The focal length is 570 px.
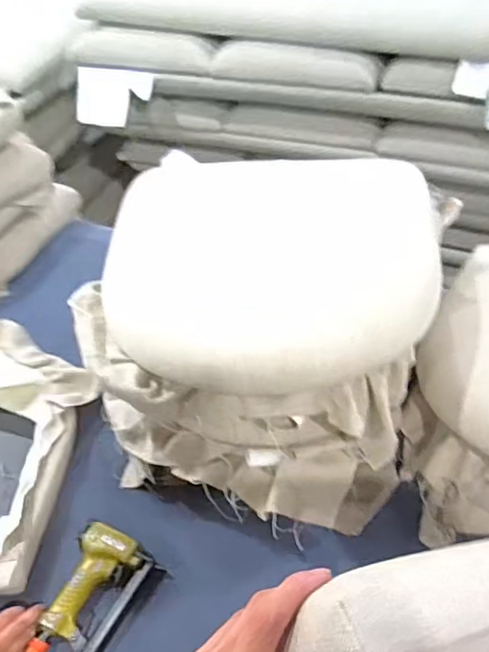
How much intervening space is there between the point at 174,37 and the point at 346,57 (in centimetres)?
41.6

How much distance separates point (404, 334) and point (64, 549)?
61.2 centimetres

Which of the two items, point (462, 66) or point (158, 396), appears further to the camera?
point (462, 66)

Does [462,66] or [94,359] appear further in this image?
[462,66]

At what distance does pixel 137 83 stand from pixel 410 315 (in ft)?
3.828

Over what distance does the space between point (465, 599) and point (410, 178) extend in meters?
0.765

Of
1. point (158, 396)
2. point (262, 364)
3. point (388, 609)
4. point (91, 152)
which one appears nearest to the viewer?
point (388, 609)

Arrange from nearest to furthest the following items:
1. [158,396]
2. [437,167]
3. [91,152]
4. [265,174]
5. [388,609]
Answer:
[388,609] → [158,396] → [265,174] → [437,167] → [91,152]

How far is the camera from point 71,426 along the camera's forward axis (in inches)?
39.31

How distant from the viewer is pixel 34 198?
1.446 m

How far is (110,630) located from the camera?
755mm

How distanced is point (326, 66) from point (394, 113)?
0.609ft

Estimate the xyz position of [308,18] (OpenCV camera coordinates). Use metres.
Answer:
(0.159, -0.657, 1.517)

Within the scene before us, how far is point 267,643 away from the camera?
0.794 feet

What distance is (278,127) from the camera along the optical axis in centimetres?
165.4

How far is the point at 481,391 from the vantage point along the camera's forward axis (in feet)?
2.398

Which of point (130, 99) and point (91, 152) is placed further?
point (91, 152)

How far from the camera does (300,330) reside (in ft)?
2.175

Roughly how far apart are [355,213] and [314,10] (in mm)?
869

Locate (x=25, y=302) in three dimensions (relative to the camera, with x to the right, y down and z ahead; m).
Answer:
(-0.475, -0.025, 1.364)

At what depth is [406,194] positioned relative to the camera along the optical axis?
2.890ft

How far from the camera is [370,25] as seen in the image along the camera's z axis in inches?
56.11

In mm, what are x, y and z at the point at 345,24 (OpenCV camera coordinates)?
(233, -621, 1451)
